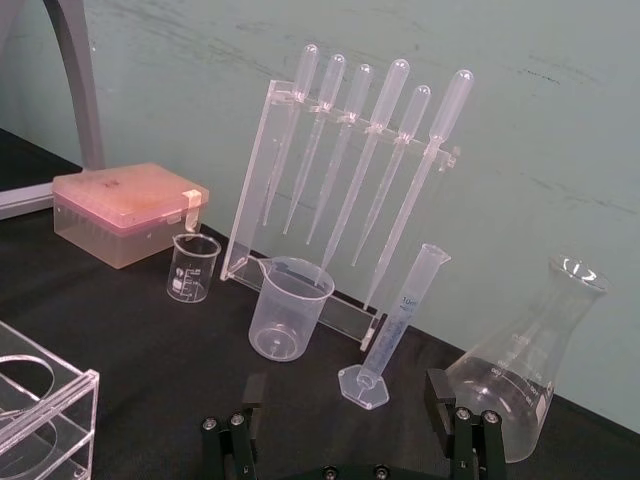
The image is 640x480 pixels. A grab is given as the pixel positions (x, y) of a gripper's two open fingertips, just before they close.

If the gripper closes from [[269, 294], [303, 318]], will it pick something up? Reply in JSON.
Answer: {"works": false, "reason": "too_narrow"}

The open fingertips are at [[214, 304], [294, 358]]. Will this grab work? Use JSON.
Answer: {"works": false, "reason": "slips"}

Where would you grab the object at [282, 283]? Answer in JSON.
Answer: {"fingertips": [[237, 289], [334, 323]]}

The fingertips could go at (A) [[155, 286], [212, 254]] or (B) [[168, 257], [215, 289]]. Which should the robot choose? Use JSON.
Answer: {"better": "B", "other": "blocked"}

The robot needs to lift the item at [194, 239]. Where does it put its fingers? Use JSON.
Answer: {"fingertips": [[168, 254], [220, 291]]}

